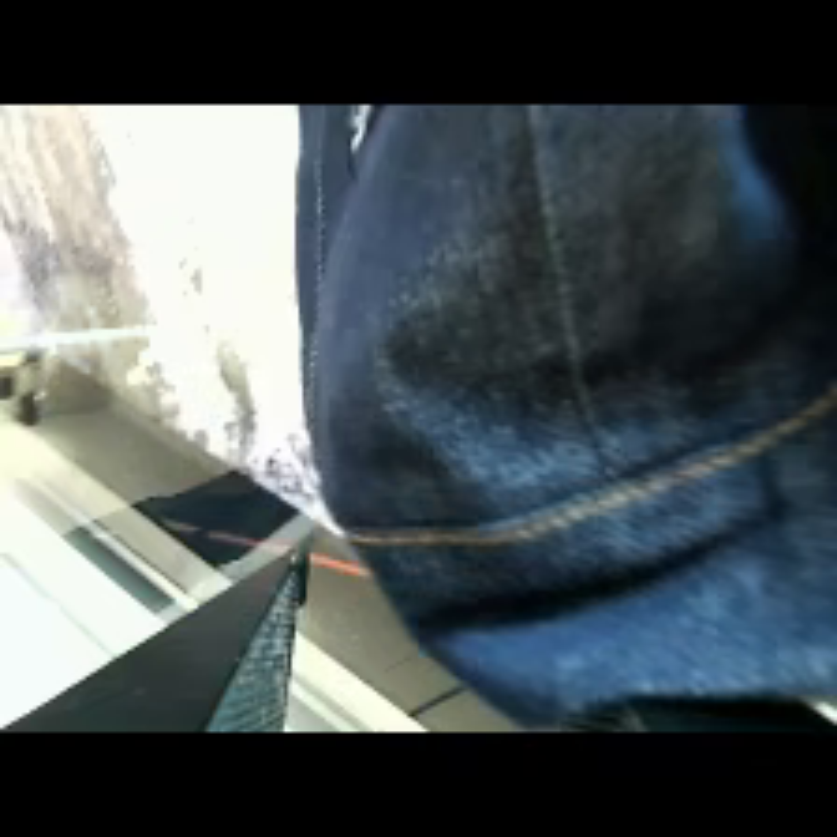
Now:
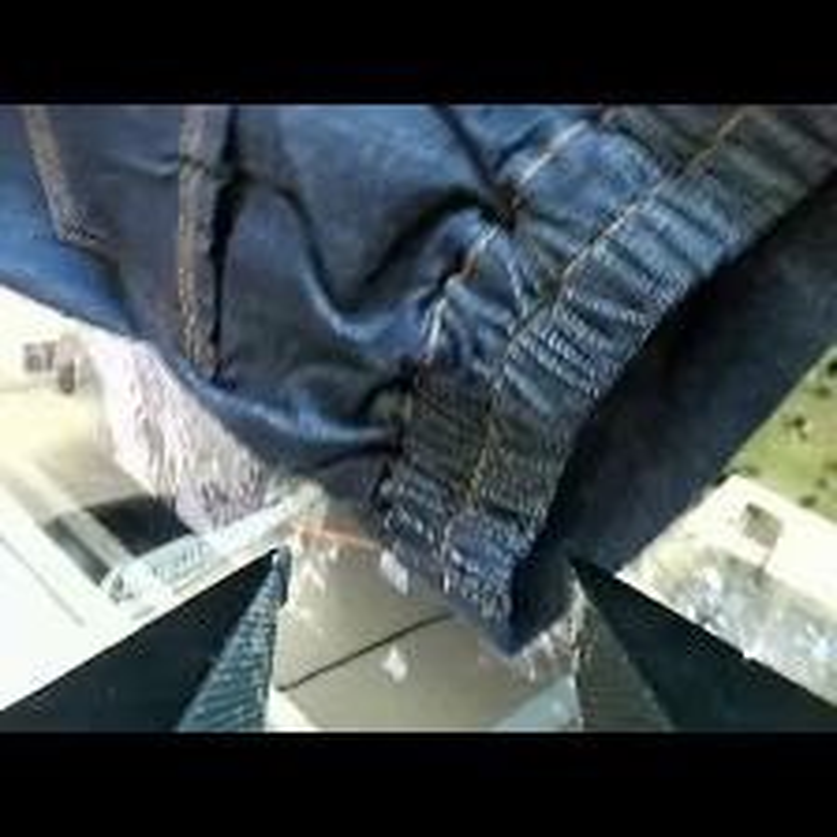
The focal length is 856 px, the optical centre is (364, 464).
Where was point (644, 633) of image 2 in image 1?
on the gripper
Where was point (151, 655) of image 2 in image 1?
on the gripper
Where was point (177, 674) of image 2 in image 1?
on the gripper
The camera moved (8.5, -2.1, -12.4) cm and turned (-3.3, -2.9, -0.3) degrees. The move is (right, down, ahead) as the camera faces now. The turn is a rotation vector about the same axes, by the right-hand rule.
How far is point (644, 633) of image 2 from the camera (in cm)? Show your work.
Same point in image 1: it moves with the camera, so can't triangulate
Depth by eye ≈ 13.6 cm
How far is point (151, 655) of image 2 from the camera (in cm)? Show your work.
Same point in image 1: it moves with the camera, so can't triangulate
Depth by eye ≈ 12.3 cm
